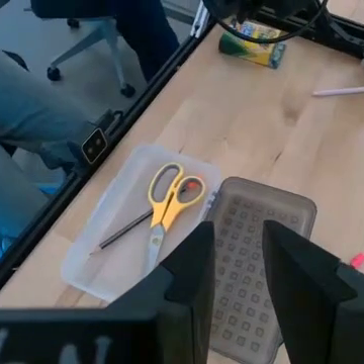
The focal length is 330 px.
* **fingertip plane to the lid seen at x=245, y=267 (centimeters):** 26.7
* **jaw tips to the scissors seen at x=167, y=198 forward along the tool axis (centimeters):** 33.1
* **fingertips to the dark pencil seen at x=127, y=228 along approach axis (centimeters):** 30.4
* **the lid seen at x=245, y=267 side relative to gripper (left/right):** right
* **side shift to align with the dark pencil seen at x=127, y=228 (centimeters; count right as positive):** -12.4
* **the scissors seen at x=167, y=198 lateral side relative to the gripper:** left
